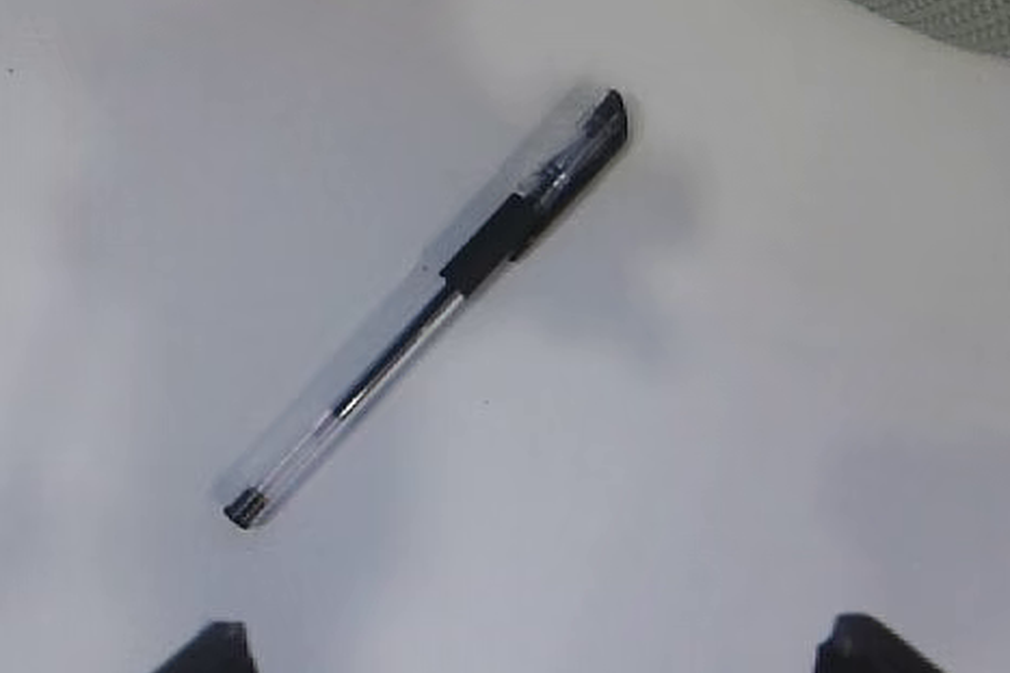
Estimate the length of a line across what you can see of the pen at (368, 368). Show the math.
True size ≈ 15.0 cm
Edges: (230, 520), (620, 94)
Size in pixels = √((620 - 230)² + (520 - 94)²) = 578 px
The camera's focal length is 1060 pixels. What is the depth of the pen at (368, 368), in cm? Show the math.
Depth = focal length · true size / size in pixels = 1060 · 15.0 / 578 = 27.5 cm
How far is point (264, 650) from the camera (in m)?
0.279
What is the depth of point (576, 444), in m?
0.289
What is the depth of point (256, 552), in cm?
27.9
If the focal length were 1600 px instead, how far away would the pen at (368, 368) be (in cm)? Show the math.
Depth = focal length · true size / size in pixels = 1600 · 15.0 / 578 = 41.5 cm
